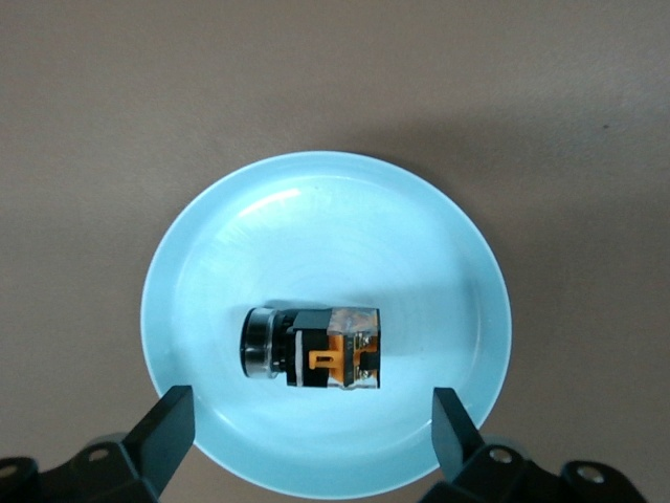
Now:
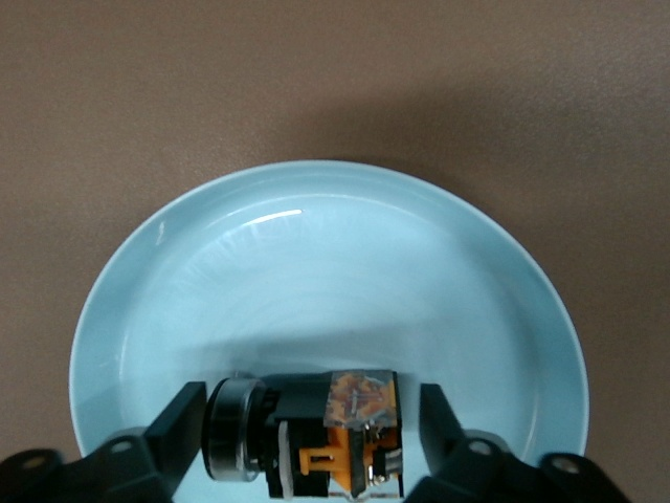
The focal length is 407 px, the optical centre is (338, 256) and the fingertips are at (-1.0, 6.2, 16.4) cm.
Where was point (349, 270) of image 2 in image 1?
[348, 233]
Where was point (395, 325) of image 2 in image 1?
[381, 276]
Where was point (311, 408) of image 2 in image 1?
[318, 322]
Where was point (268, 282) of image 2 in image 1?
[289, 239]
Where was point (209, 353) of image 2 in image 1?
[242, 291]
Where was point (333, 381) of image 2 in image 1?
[333, 313]
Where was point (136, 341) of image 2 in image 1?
[188, 280]
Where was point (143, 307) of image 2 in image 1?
[195, 255]
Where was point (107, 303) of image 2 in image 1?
[171, 250]
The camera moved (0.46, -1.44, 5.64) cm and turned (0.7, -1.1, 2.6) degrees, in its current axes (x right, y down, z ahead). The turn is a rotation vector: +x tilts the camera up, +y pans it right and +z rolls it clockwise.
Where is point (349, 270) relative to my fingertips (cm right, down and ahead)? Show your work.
In image 1: (348, 233)
Lens distortion: small
Corrected for the turn = (348, 233) rotated by (-0.7, 1.1, -2.6) degrees = (355, 237)
Disparity in y = 237 − 270 = -33 px
Pixels from centre = 237 − 256 = -19 px
Depth = (focal length × move down − pixels from centre × move ahead) ÷ disparity = (407 × (-1.44) − (-19) × 5.64) ÷ (-33) = (-586.08 − (-107.16)) ÷ (-33) = -478.92 ÷ (-33) = 14.5 cm
Right of the camera = (x − centre x) × depth ÷ focal length = (349 − 338) × 14.5 ÷ 407 = 0.4 cm
Down from the camera = (y − centre y) × depth ÷ focal length = (270 − 256) × 14.5 ÷ 407 = 0.5 cm
From the fingertips = (right, down, depth) − fingertips = (0.4, 0.5, 14.5) − (-1.0, 6.2, 16.4) = (1.4, -5.7, -1.9) cm
Between the fingers? no
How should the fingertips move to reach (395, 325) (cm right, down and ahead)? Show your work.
In image 1: (381, 276)
Lens distortion: small
Corrected for the turn = (381, 276) rotated by (-0.7, 1.1, -2.6) degrees = (390, 279)
Disparity in y = 279 − 325 = -46 px
Pixels from centre = 279 − 256 = 23 px
Depth = (focal length × move down − pixels from centre × move ahead) ÷ disparity = (407 × (-1.44) − 23 × 5.64) ÷ (-46) = (-586.08 − 129.72) ÷ (-46) = -715.8 ÷ (-46) = 15.6 cm
Right of the camera = (x − centre x) × depth ÷ focal length = (395 − 338) × 15.6 ÷ 407 = 2.2 cm
Down from the camera = (y − centre y) × depth ÷ focal length = (325 − 256) × 15.6 ÷ 407 = 2.6 cm
From the fingertips = (right, down, depth) − fingertips = (2.2, 2.6, 15.6) − (-1.0, 6.2, 16.4) = (3.2, -3.6, -0.8) cm
Between the fingers? no
